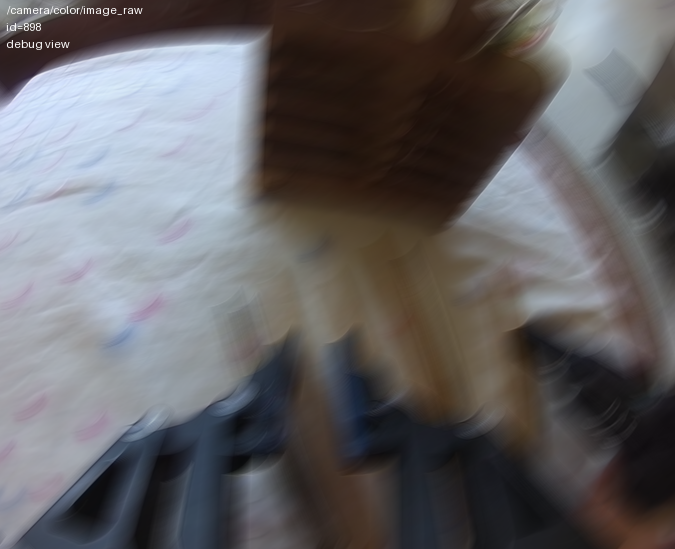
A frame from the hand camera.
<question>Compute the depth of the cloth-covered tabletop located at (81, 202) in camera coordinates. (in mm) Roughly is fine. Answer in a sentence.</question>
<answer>Relative to the camera, the cloth-covered tabletop located at (81, 202) sits at a depth of 131 mm.</answer>
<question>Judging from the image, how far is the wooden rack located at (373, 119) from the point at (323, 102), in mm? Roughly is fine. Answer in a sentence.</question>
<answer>Measured point to point, the wooden rack located at (373, 119) and the point at (323, 102) are 25 mm apart.</answer>
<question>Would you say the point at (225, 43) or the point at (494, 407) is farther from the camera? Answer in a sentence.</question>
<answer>Of the point at (225, 43) and the point at (494, 407), the one sitting further away is the point at (225, 43).</answer>
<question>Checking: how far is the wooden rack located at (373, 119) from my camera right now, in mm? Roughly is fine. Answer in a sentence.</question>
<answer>From where the picture was taken, the wooden rack located at (373, 119) is about 129 mm away.</answer>
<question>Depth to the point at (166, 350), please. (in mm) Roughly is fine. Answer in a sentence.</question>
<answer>The distance between the lens and the point at (166, 350) is 113 mm.</answer>
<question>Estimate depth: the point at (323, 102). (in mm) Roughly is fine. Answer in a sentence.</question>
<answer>The distance between the lens and the point at (323, 102) is 119 mm.</answer>
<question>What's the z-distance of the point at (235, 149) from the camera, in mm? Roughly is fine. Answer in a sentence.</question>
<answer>The point at (235, 149) lies at roughly 186 mm from the camera.</answer>
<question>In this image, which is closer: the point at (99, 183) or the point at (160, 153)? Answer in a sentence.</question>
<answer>Between the point at (99, 183) and the point at (160, 153), the one that comes first in depth is the point at (99, 183).</answer>
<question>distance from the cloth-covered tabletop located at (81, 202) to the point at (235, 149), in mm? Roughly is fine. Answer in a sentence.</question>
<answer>The actual distance between the cloth-covered tabletop located at (81, 202) and the point at (235, 149) is close to 111 mm.</answer>
